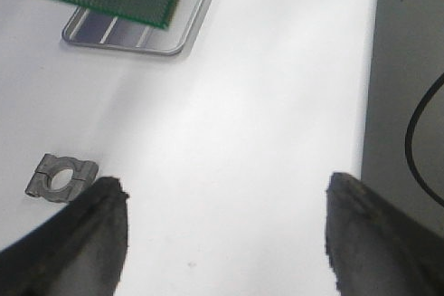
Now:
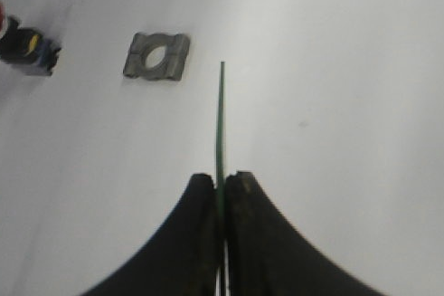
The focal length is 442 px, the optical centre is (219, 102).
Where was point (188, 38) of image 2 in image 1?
[96, 166]
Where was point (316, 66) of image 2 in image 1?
[206, 207]
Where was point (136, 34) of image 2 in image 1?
[46, 155]
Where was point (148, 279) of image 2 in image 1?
on the gripper
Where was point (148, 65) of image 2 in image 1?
[52, 187]
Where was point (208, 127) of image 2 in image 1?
hidden
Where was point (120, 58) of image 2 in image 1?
[26, 175]
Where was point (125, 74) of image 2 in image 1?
[27, 192]
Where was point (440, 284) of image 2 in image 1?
out of view
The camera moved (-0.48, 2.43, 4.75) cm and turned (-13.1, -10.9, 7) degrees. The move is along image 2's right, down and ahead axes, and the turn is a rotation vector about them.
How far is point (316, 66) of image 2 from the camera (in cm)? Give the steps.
Match in image 1: (206, 207)
Lens distortion: small
Without the rotation = (206, 207) rotated by (13.1, 10.9, -7) degrees = (297, 100)
Disparity in y = 100 - 66 = 34 px
Pixels from centre = 100 - 102 = -2 px
Depth = (focal length * move down - pixels from centre * move ahead) / disparity = (442 * 2.43 - (-2) * 4.75) / 34 = (1074.06 - (-9.5)) / 34 = 1083.56 / 34 = 31.9 cm
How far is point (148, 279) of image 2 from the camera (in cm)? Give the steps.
Match in image 1: it moves with the camera, so can't triangulate
Estimated depth: about 7.0 cm
